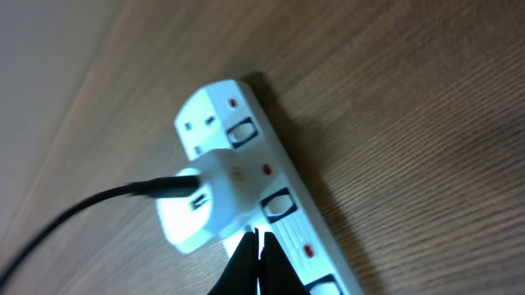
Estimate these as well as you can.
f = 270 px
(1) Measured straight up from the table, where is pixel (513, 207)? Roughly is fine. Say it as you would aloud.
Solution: zero millimetres
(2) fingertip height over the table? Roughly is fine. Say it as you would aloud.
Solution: eighty-four millimetres
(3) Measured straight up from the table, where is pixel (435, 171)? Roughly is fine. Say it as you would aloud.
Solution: zero millimetres
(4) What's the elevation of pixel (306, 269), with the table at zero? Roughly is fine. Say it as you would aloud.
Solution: twenty-two millimetres
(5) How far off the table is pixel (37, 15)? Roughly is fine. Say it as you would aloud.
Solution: sixty-nine millimetres
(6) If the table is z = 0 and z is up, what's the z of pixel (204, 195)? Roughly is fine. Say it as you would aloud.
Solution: sixty millimetres
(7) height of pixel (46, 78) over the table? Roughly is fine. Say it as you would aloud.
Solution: forty millimetres
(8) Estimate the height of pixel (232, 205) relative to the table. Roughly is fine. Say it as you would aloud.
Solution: fifty-three millimetres
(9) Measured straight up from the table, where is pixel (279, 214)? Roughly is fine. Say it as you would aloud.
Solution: twenty-two millimetres
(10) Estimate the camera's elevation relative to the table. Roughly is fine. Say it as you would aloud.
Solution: one hundred sixty-one millimetres
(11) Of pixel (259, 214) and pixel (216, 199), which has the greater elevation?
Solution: pixel (216, 199)
